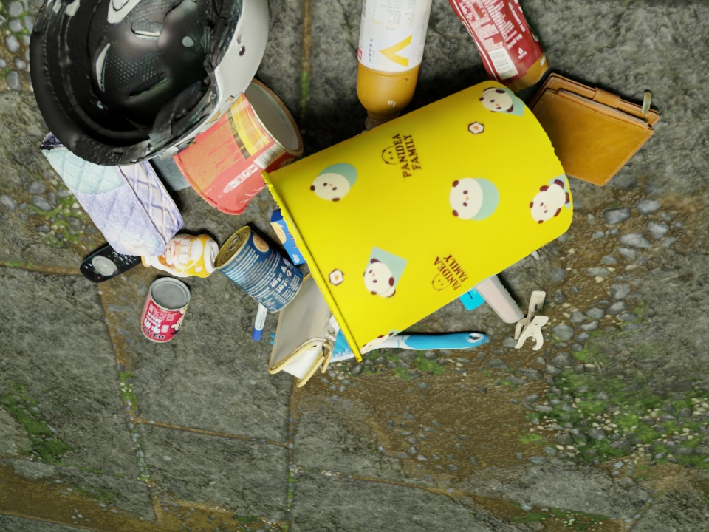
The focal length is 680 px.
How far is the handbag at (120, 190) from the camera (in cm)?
90.8
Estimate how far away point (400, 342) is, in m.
1.014
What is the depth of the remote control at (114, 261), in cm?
104.8
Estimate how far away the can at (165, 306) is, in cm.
108.0
